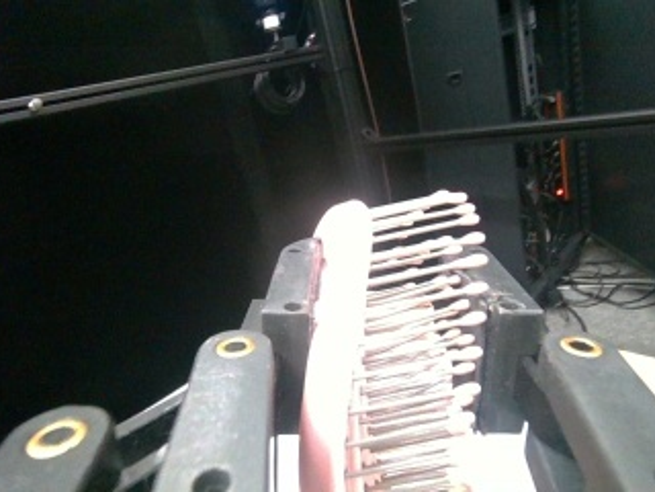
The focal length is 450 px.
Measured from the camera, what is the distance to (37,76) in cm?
92.1

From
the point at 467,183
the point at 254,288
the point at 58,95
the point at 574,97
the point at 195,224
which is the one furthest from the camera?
the point at 574,97

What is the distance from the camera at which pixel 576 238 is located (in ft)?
5.942

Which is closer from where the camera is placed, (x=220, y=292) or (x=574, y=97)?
(x=220, y=292)

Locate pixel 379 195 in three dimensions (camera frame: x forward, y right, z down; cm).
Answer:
(138.2, 16.4, -15.6)

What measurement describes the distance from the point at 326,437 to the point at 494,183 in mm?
1448

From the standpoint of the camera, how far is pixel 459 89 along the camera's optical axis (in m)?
1.325

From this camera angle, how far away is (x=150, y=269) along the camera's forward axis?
111.7 cm

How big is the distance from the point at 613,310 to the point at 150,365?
150.6cm

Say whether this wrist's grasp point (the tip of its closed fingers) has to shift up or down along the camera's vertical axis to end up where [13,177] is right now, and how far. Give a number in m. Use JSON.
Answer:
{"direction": "up", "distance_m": 0.145}

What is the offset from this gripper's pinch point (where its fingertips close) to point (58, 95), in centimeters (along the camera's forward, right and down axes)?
(78.1, -54.4, -30.5)

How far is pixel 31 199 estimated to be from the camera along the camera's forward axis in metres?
0.939

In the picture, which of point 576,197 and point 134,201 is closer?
point 134,201

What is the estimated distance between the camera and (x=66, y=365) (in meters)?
1.023

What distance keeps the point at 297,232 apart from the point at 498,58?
30.12 inches

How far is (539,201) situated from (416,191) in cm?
57.5

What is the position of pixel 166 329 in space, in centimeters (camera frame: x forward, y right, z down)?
(116.1, -41.3, 21.4)

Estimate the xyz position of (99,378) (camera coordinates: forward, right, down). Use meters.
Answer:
(1.071, -0.541, 0.314)

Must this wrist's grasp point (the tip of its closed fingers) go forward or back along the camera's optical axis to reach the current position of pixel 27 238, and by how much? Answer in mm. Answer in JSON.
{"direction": "forward", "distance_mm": 834}

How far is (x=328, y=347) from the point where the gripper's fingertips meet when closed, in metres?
0.038

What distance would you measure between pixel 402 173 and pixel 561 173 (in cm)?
79.5

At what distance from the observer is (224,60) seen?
116.2 centimetres

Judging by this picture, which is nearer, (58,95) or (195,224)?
(58,95)

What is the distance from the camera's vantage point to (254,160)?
1.260 meters

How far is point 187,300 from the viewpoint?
1.187 metres

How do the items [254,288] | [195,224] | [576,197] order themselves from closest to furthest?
[195,224] < [254,288] < [576,197]

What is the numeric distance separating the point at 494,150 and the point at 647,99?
0.439 m
